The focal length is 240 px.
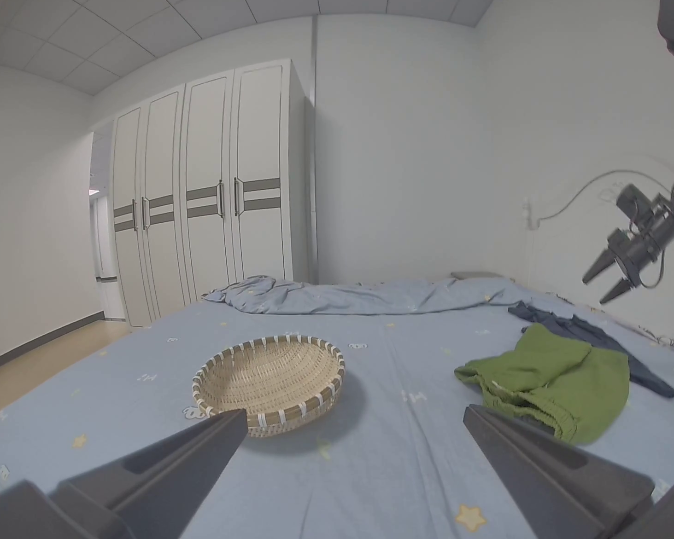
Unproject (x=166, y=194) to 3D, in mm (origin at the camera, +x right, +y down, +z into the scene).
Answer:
(-1203, -551, 1473)

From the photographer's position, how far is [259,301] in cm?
99.5

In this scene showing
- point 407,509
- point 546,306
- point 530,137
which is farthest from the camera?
point 530,137

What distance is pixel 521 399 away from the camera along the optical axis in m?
0.276

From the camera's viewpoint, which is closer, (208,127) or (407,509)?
(407,509)

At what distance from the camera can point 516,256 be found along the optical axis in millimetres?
1468

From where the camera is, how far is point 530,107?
1134 millimetres

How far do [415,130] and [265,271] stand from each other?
161.8 centimetres

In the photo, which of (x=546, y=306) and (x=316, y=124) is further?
(x=316, y=124)

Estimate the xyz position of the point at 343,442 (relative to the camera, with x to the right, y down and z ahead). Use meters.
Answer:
(0.006, 0.254, 0.296)

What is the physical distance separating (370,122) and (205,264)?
1.659m

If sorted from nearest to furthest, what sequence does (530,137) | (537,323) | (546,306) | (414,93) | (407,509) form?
(407,509)
(537,323)
(546,306)
(530,137)
(414,93)

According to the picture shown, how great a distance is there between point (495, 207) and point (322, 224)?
4.761ft

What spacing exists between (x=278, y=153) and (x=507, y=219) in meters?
1.686

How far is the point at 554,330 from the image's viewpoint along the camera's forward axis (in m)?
0.577

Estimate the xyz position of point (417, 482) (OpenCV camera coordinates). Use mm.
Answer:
(97, 264, 217)

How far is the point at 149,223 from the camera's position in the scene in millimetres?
1511

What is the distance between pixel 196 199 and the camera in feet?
4.795

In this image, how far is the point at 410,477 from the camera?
0.225m

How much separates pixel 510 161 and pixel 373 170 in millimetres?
1064

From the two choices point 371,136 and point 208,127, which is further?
point 371,136

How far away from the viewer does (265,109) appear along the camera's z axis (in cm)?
135.3

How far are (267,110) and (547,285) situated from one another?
199.3 centimetres
